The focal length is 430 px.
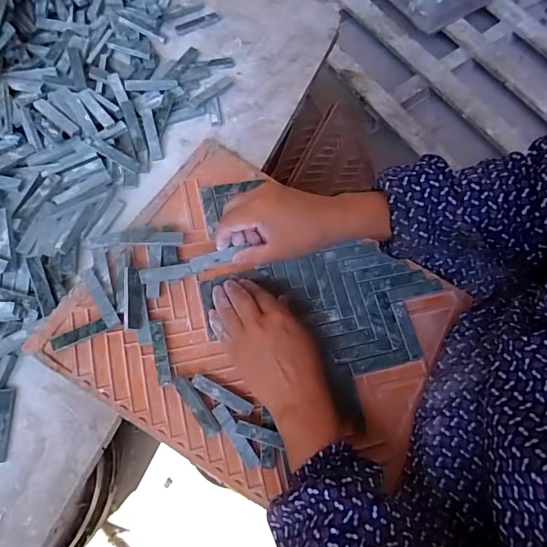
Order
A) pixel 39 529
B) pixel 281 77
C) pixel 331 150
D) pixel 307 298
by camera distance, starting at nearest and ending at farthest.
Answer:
pixel 39 529 → pixel 307 298 → pixel 281 77 → pixel 331 150

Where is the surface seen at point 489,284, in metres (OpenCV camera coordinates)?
(0.236, 0.012, 0.471)

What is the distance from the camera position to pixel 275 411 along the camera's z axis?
0.367 m

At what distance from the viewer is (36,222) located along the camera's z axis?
1.477 ft

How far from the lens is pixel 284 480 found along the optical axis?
386 mm

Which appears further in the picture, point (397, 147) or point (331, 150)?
point (397, 147)

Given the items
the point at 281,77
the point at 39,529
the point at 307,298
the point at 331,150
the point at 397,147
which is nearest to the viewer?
the point at 39,529

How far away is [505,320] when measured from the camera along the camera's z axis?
34.7 cm

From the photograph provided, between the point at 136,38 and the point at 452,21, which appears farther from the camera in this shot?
the point at 452,21

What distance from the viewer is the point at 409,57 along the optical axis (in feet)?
3.611

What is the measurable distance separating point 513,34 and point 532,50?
0.227 feet

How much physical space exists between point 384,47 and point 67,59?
0.874 meters

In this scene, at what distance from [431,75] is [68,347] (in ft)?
3.467

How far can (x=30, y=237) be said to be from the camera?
444mm

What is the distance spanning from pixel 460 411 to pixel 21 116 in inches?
21.73

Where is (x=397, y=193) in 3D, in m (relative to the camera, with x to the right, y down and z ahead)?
(0.110, -0.071, 0.383)

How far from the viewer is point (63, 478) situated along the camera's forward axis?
37.7 cm

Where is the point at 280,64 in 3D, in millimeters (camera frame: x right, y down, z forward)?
(9, -273, 564)

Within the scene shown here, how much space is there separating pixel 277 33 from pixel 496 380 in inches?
19.95

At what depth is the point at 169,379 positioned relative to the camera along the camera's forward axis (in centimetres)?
41.0

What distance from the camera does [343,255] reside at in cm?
47.8

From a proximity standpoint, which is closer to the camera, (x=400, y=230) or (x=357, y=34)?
(x=400, y=230)

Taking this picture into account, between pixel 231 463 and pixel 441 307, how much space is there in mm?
275
